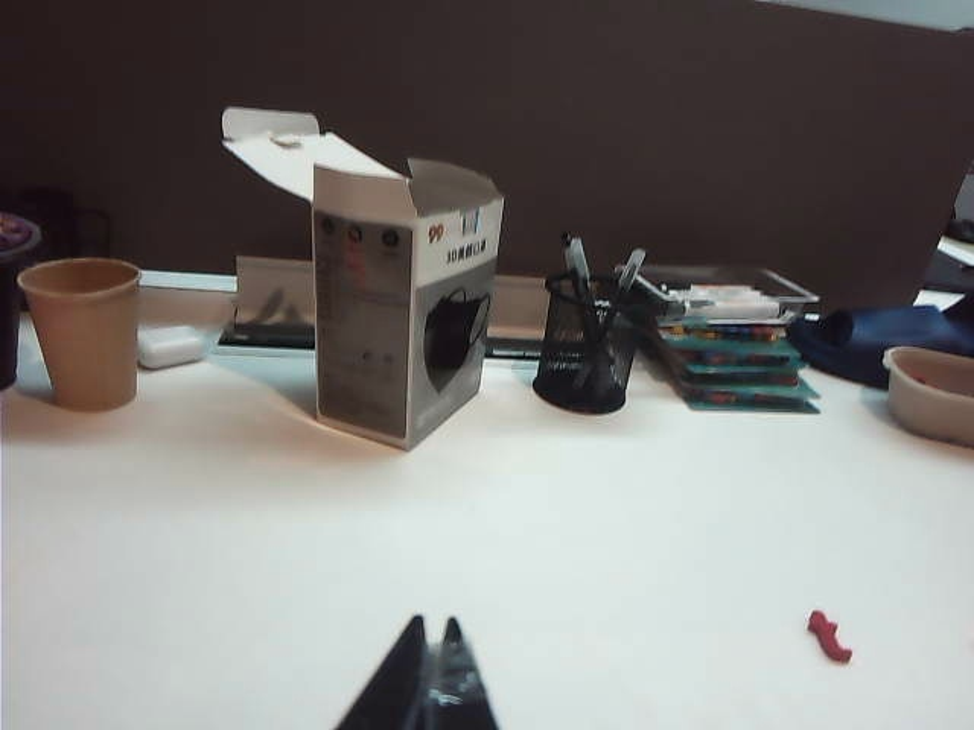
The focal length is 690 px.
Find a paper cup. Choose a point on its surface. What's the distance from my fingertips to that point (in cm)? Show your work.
Where the fingertips would meet: pixel (432, 643), depth: about 9.5 cm
Paper cup: pixel (82, 300), depth: about 45.1 cm
Forward = object depth - fingertip depth = 45.1 - 9.5 = 35.6 cm
Right of the fingertips: about -26.1 cm
Down from the fingertips: about -8.1 cm
Distance = sqrt(forward^2 + right^2 + down^2) = sqrt(35.6^2 + (-26.1)^2 + (-8.1)^2) = 44.9 cm
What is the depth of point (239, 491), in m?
0.43
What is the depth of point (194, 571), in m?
0.37
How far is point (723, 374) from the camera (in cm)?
64.2
